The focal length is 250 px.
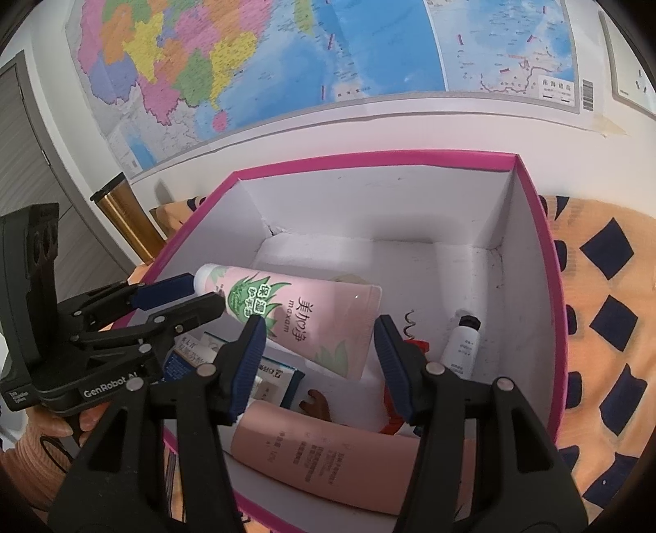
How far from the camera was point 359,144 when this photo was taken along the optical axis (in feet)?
0.777

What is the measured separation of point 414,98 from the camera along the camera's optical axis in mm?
176

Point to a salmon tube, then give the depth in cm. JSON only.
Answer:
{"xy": [328, 451], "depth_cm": 10.5}

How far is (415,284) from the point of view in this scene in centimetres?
21.5

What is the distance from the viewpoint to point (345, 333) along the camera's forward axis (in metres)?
0.123

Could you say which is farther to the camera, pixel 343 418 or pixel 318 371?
pixel 318 371

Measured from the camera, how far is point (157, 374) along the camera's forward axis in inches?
3.78

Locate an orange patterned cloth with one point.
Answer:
[607, 328]

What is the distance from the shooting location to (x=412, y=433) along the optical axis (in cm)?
11.9

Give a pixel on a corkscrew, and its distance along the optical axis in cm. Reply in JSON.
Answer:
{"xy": [410, 328], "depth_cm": 18.9}

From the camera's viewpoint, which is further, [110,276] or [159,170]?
[110,276]

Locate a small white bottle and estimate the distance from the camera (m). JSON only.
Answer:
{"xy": [463, 349], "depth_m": 0.141}

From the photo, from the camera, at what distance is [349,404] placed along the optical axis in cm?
16.4

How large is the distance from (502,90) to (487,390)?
8.38 inches

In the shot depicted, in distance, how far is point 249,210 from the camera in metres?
0.302

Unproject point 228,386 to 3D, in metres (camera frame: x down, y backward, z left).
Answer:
(0.040, -0.068, 0.028)

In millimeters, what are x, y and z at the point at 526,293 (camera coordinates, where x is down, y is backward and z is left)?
(22, -111, -124)

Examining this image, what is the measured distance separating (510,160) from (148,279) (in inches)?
12.50

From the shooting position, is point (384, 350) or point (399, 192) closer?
point (384, 350)

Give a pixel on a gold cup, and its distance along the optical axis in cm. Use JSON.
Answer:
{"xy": [123, 222], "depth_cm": 37.7}

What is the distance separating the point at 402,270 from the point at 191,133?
355 mm

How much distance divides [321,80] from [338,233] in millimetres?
168
